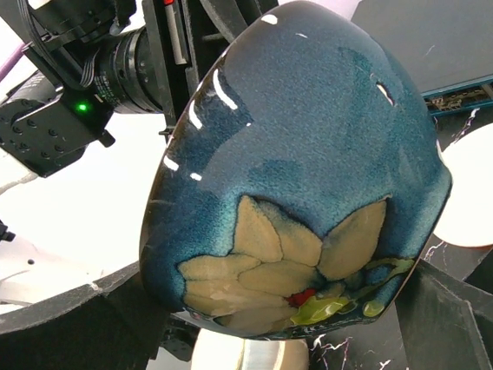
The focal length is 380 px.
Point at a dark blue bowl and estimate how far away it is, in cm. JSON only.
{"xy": [299, 193], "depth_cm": 9.1}
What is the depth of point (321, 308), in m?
0.11
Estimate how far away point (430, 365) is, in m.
0.10
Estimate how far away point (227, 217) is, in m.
0.09
